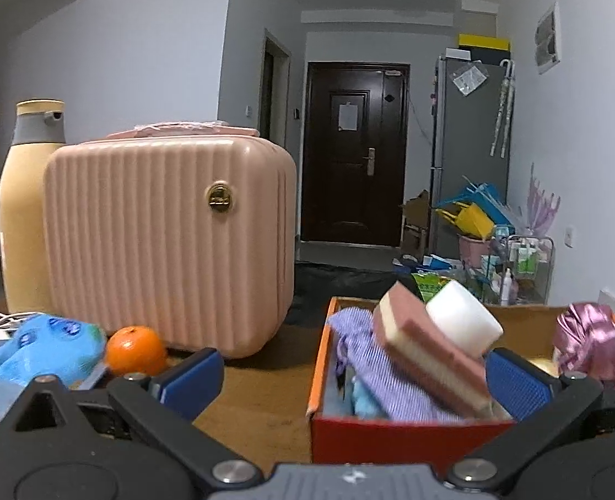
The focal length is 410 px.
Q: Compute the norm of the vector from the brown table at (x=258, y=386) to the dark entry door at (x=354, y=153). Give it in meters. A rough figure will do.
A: Approximately 4.54 m.
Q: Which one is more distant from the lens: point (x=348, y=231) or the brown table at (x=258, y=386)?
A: Point (x=348, y=231) sits farther back.
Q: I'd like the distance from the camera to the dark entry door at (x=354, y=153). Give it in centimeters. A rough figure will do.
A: The camera is 472 cm from the dark entry door at (x=354, y=153).
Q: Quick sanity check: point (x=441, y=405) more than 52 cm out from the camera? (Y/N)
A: N
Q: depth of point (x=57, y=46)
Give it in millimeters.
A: I'd say 2783 mm.
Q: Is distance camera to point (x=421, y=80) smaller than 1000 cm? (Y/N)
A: Y
